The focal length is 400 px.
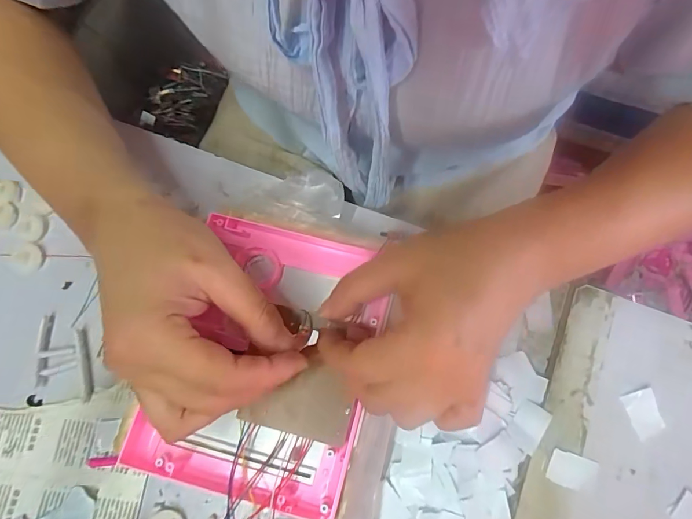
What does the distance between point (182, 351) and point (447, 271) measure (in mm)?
127

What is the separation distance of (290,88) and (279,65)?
0.017 metres

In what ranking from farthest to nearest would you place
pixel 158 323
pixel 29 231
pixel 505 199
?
pixel 505 199, pixel 29 231, pixel 158 323

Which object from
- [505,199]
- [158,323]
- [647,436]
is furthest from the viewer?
[505,199]

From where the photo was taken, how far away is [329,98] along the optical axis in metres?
0.231

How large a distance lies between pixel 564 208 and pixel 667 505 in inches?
7.98

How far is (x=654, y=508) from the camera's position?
9.36 inches

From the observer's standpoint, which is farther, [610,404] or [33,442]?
[33,442]

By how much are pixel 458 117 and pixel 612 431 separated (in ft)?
0.740

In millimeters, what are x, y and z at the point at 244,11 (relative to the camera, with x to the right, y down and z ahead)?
(-55, -138, 229)

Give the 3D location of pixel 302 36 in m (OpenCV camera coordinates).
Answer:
(-0.023, -0.122, 0.222)

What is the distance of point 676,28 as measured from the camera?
19.2 centimetres

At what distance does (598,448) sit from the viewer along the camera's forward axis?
0.248 meters

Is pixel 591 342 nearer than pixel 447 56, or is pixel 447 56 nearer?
pixel 447 56

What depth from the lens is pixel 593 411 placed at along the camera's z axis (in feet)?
0.832

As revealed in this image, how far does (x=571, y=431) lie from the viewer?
9.96 inches

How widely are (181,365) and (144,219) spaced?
7.7 centimetres

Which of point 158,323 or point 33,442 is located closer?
point 158,323

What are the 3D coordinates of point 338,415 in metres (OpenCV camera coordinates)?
(-0.004, 0.095, 0.247)

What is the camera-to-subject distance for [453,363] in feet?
0.604

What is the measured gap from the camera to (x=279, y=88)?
26.7 cm

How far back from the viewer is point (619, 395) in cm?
25.5

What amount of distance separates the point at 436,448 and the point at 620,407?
12.5cm
